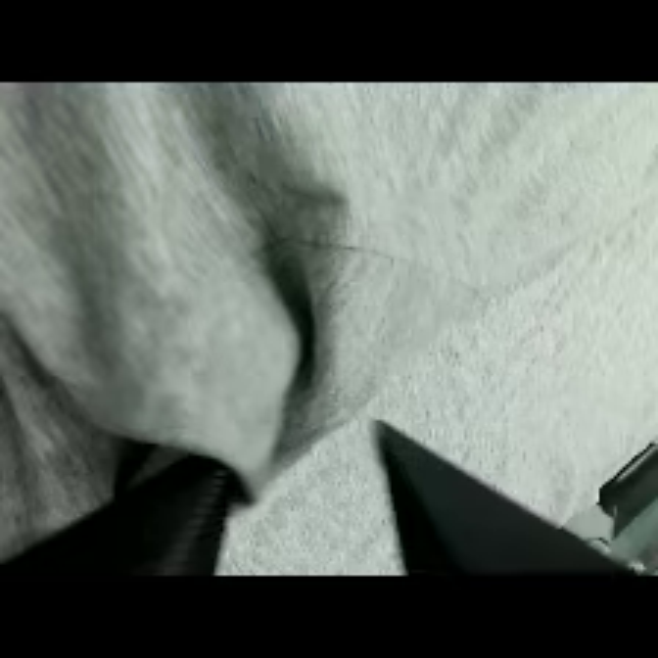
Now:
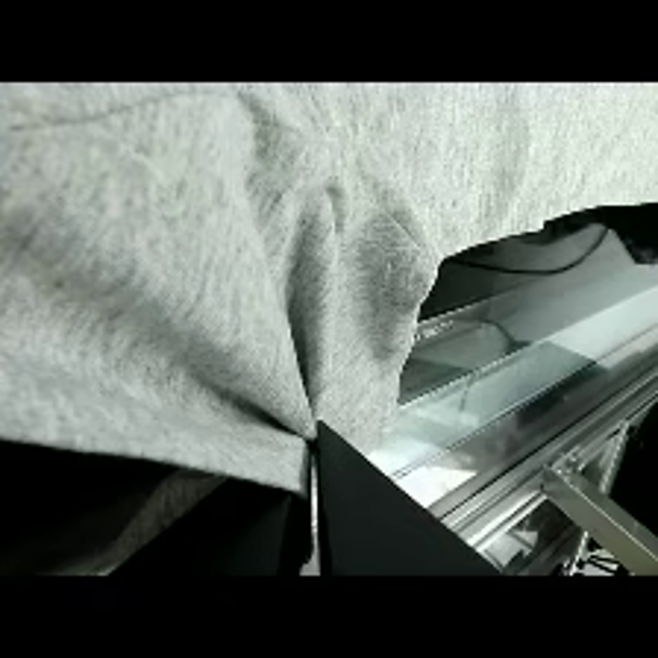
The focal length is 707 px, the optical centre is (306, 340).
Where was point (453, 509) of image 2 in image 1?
out of view
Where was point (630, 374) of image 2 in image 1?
out of view
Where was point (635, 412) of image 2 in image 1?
out of view
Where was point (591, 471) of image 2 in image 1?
out of view
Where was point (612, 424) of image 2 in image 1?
out of view
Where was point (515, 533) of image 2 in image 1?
out of view
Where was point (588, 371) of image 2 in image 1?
out of view
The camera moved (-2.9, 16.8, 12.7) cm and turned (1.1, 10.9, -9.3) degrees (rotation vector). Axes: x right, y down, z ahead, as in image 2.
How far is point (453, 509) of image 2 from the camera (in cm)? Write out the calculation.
Match in image 1: out of view, so can't triangulate
Depth by eye ~ 39.0 cm
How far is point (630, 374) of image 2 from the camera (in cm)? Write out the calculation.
Match in image 1: out of view, so can't triangulate
Depth by eye ~ 54.6 cm
